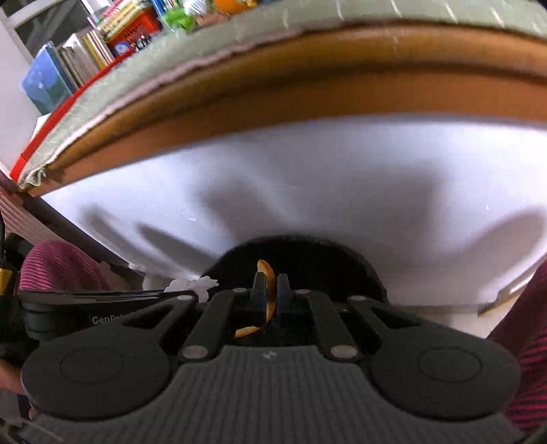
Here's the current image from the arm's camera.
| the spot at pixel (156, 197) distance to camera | 37.5cm |
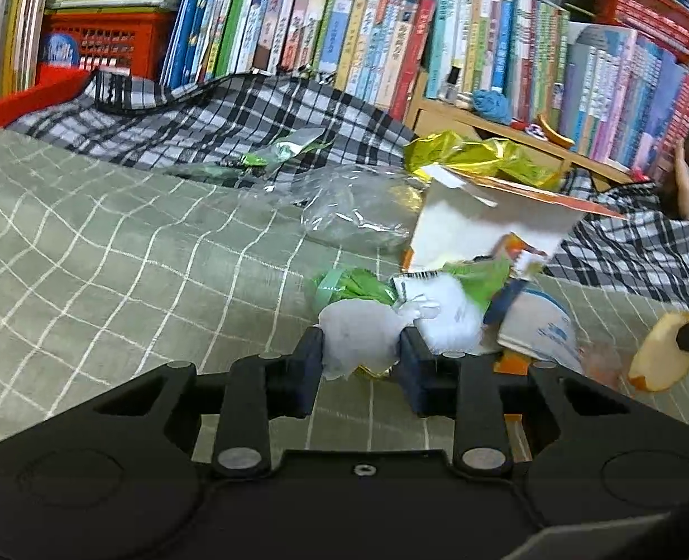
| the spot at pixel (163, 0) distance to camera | 42.2cm |
